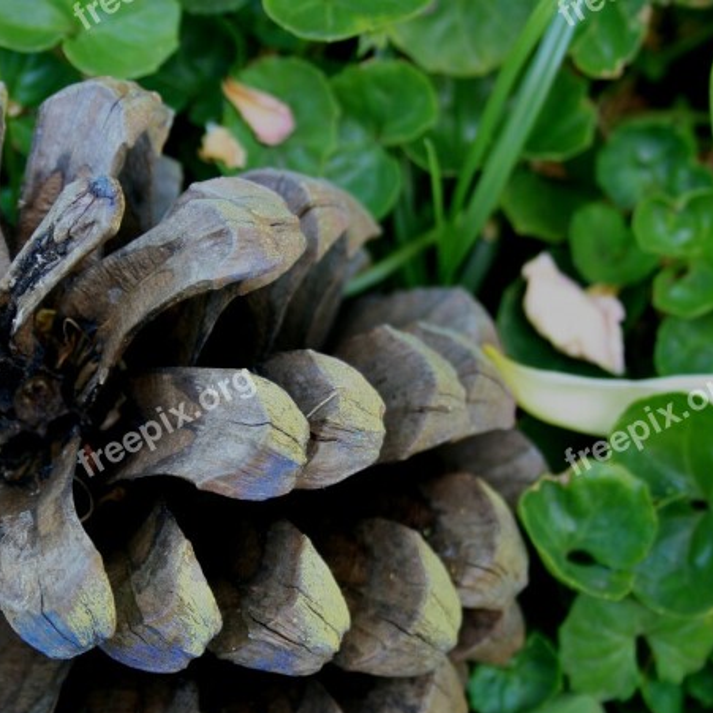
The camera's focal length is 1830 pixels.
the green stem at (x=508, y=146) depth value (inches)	8.3
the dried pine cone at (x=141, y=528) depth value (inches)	6.8
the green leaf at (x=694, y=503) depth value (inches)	8.3
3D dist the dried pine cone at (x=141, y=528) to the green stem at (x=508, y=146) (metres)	0.069
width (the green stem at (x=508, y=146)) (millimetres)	3
